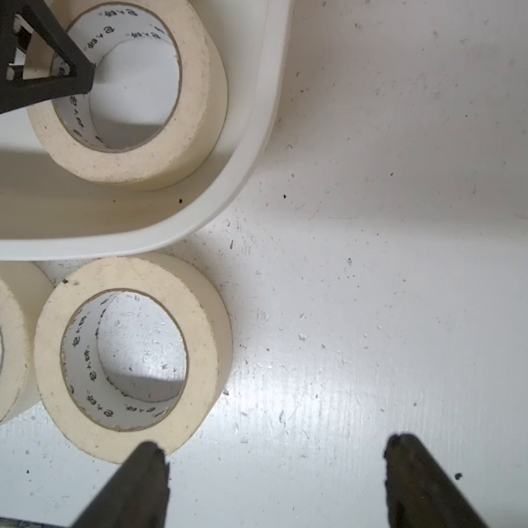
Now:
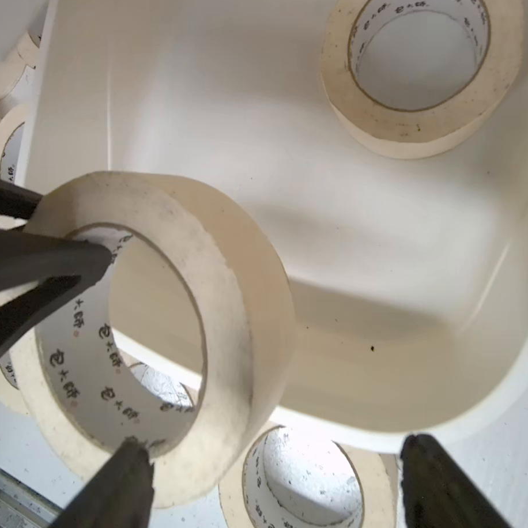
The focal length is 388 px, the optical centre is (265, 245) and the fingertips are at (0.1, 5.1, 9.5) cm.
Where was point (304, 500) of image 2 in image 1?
[148, 381]
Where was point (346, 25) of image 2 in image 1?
out of view
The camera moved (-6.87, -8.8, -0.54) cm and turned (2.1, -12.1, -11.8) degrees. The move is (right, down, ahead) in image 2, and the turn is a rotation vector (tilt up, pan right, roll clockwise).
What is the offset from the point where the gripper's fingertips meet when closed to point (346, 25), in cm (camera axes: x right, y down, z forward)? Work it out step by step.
Same point in image 1: out of view, so can't triangulate
Depth ≈ 25.2 cm
Right of the camera ≈ 5.2 cm
Down from the camera ≈ -13.3 cm
Offset = (right, down, depth) - fingertips = (5.2, -13.3, 25.2) - (0.1, 5.1, 9.5) = (5.1, -18.4, 15.7) cm
Between the fingers? no
